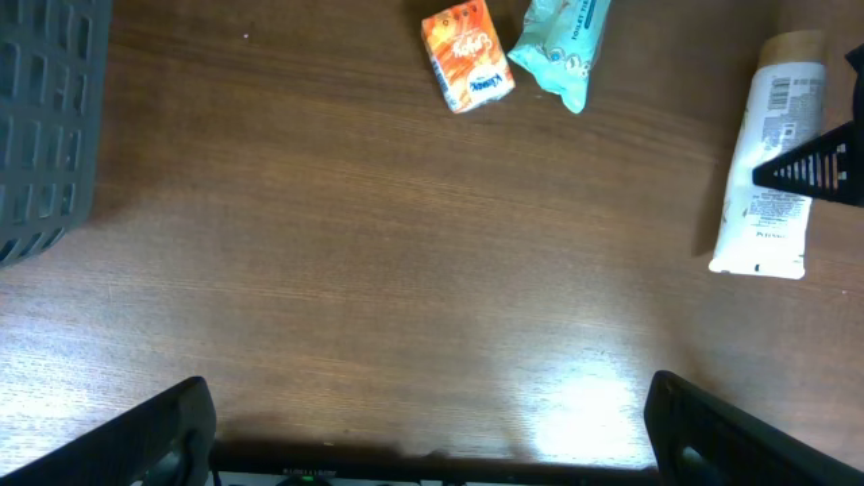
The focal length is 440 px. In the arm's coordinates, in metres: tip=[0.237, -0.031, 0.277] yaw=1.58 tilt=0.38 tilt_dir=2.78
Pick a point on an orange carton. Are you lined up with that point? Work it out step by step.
Orange carton: pixel (461, 38)
Where the gripper would land: (382, 249)
Offset right in the image ≈ 0.060 m
Offset up in the image ≈ 0.168 m
Image right, in the arm's axes = (cos(yaw), sin(yaw)) = (cos(1.58), sin(1.58)) = (-0.009, 1.000)
Image up, in the arm's axes = (-sin(yaw), cos(yaw)) = (-1.000, -0.009)
Move = offset right × image right + offset up × image up = 0.060 × (-0.009, 1.000) + 0.168 × (-1.000, -0.009) = (-0.169, 0.058) m
Goal = tip + move = (0.237, -0.031) + (-0.169, 0.058) = (0.068, 0.027) m
Length of the move = √((-0.169)² + 0.058²) = 0.179 m
Lined up (within 0.02 m)? 0.179 ≥ 0.02, so no
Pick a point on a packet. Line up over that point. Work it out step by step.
Packet: pixel (556, 49)
Where the gripper would land: (382, 249)
Offset right in the image ≈ 0.131 m
Offset up in the image ≈ 0.161 m
Image right, in the arm's axes = (cos(yaw), sin(yaw)) = (cos(1.58), sin(1.58)) = (-0.009, 1.000)
Image up, in the arm's axes = (-sin(yaw), cos(yaw)) = (-1.000, -0.009)
Move = offset right × image right + offset up × image up = 0.131 × (-0.009, 1.000) + 0.161 × (-1.000, -0.009) = (-0.162, 0.130) m
Goal = tip + move = (0.237, -0.031) + (-0.162, 0.130) = (0.075, 0.099) m
Length of the move = √((-0.162)² + 0.130²) = 0.208 m
Lined up already (within 0.02 m)? 0.208 ≥ 0.02, so no
